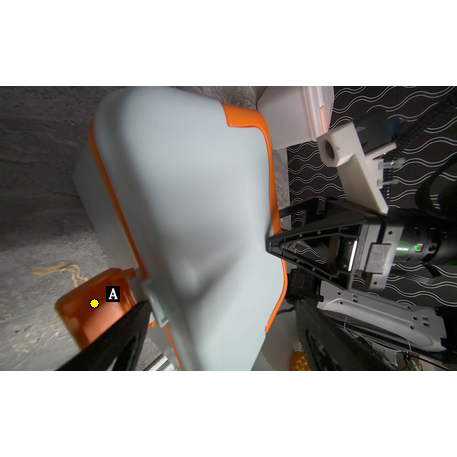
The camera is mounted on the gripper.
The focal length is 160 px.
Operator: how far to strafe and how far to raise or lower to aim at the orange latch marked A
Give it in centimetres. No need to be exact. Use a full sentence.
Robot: The sideways and vertical offset from the gripper's axis to the orange latch marked A is 7 cm to the left and 1 cm up.
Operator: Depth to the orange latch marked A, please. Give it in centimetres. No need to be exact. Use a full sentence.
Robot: Looking through the camera, the orange latch marked A is about 8 cm away.
